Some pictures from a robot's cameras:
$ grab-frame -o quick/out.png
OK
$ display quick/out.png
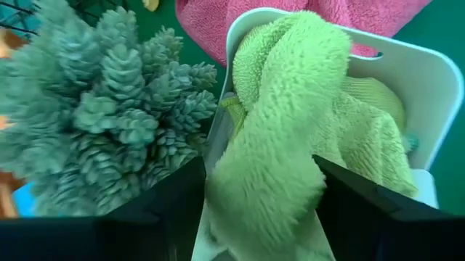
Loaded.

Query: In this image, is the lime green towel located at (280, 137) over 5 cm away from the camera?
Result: Yes.
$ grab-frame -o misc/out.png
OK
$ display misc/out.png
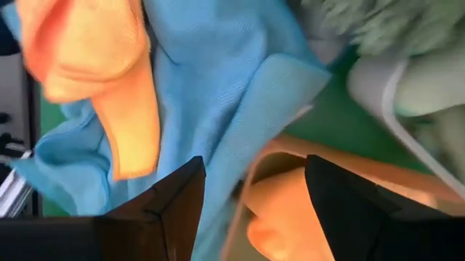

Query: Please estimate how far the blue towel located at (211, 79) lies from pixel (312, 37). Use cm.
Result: 8.8 cm.
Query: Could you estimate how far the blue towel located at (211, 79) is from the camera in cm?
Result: 17.8 cm.
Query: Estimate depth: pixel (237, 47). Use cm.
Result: 16.4 cm.
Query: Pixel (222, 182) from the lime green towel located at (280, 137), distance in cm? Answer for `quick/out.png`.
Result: 2.8 cm.
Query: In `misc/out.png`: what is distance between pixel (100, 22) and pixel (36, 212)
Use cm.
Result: 22.2 cm.
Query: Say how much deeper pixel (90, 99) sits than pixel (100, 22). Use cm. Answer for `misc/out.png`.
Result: 2.9 cm.
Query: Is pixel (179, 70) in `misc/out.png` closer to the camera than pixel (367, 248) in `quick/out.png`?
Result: No.
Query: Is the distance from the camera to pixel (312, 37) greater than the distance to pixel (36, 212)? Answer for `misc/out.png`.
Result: No.
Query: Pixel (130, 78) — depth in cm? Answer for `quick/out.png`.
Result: 11.8 cm.
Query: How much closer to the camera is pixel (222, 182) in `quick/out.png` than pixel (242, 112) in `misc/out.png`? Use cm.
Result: 8.4 cm.
